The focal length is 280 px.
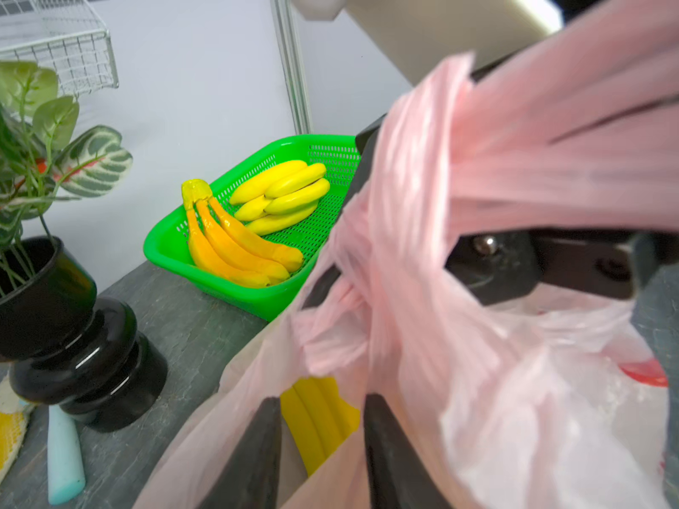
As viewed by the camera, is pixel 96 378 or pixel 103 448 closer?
pixel 96 378

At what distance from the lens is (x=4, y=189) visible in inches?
6.97

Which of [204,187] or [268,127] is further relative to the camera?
[268,127]

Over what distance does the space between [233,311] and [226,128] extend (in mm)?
408

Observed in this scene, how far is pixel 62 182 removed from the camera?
21.4 cm

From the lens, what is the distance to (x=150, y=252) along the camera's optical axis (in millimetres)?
343

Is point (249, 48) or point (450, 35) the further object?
point (249, 48)

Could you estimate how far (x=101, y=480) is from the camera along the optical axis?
254 millimetres

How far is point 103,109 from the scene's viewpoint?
416 millimetres

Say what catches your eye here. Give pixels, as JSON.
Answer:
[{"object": "yellow banana", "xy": [317, 423]}]

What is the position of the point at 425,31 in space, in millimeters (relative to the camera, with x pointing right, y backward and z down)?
(27, -92, -66)

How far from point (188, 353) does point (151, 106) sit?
40.2 cm

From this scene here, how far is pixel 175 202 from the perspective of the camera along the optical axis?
551 millimetres

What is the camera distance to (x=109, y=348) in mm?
248

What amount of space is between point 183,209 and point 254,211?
0.108 m

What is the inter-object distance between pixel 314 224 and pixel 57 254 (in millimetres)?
353

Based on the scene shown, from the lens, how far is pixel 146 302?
417 mm

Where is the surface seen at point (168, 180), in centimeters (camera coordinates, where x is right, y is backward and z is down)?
(-33.3, -52.9, -13.4)
